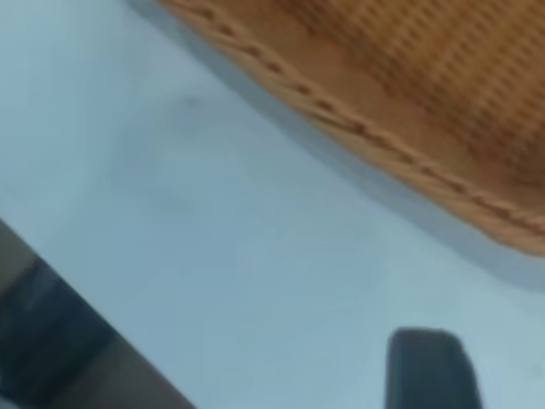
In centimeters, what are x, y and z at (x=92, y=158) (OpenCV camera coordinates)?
(-8.6, -2.2, 52.9)

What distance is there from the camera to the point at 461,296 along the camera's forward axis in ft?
1.614

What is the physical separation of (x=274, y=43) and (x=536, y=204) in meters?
0.131

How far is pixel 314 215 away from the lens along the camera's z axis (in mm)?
508

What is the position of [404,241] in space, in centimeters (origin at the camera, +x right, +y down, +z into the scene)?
(5.8, 1.6, 50.0)

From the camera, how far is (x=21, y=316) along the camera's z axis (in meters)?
1.382

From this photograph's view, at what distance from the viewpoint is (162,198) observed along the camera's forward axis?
52.0cm

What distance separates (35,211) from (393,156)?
0.635 feet

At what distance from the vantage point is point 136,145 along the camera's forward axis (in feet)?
1.730

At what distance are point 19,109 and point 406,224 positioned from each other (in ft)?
0.642

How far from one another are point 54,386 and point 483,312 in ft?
3.233

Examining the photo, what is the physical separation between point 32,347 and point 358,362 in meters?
0.945

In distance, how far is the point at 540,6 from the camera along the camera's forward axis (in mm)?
495

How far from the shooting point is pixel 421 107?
0.497 metres

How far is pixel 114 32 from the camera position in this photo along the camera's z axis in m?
0.541

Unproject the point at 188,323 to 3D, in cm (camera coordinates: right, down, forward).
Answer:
(-3.8, 5.4, 50.7)

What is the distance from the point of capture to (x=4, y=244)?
146.4cm

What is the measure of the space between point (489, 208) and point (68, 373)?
3.475 feet
